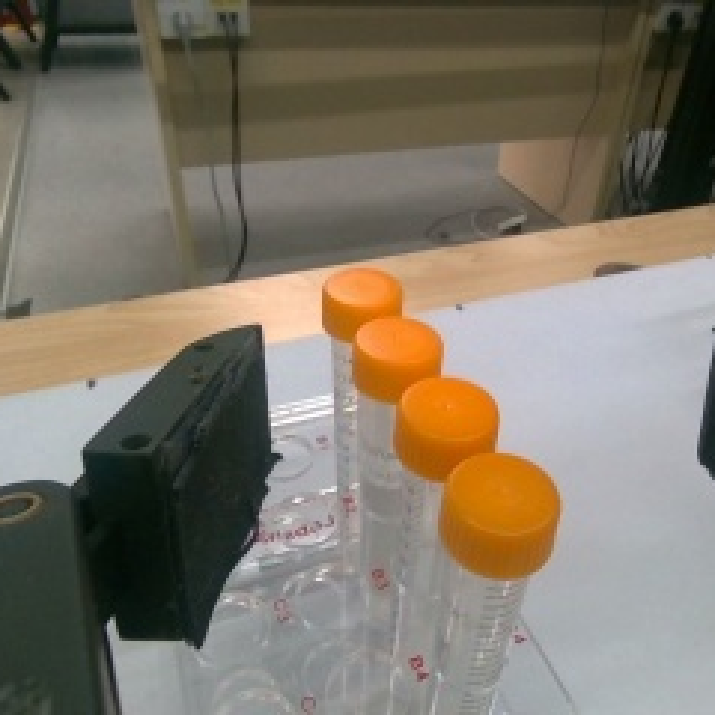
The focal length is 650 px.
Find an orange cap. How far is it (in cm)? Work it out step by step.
Position in the image: (501, 499)
Opposite edges: (486, 576), (512, 457)
Size in pixels = √((512 − 486)² + (576 − 457)²) = 122 px
True size ≈ 2.2 cm
Distance from the camera = focal length × true size / size in pixels = 650 × 2.2 / 122 = 11.7 cm
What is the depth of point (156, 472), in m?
0.063
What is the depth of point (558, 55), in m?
1.543
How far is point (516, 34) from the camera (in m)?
1.482
